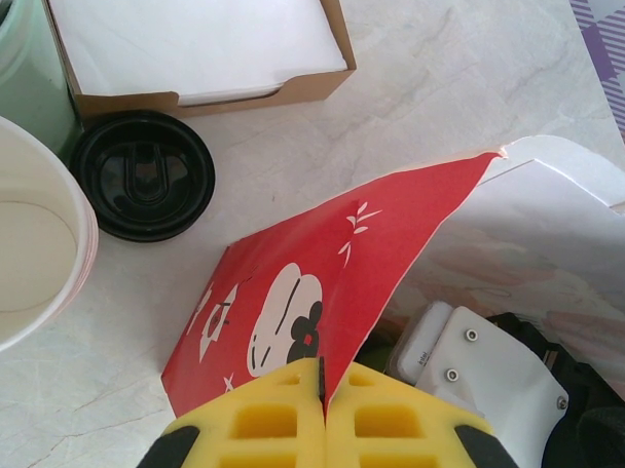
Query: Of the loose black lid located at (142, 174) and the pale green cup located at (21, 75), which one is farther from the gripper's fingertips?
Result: The loose black lid.
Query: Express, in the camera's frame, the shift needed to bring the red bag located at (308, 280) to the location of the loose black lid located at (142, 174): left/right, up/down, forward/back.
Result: Left 123 mm, up 54 mm and forward 162 mm.
